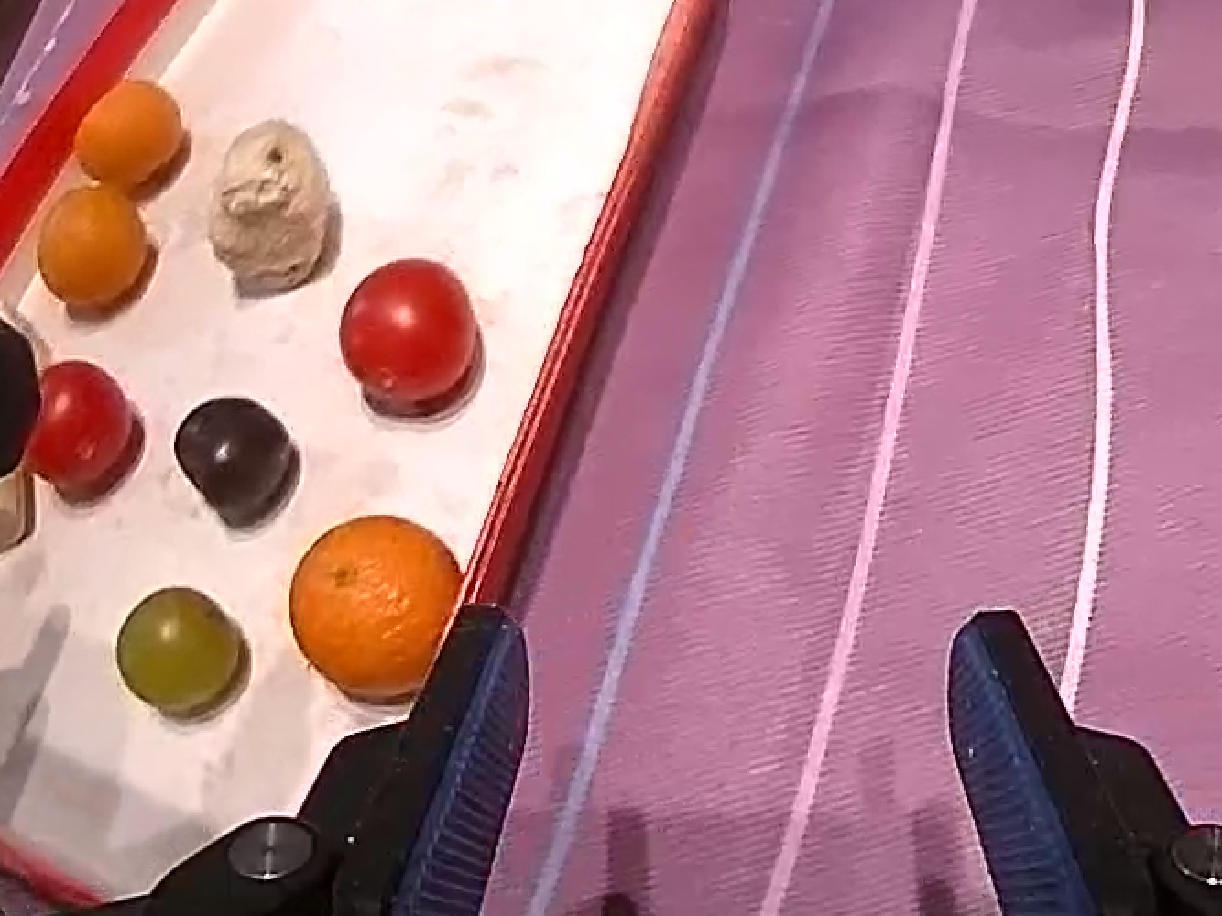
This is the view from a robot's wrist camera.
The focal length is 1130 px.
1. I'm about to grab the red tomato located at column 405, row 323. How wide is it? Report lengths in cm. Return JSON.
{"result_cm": 3.0}
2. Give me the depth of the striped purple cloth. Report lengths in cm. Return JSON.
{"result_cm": 25.1}
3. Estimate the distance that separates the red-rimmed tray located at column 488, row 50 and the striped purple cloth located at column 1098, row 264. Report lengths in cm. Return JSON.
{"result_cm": 18.7}
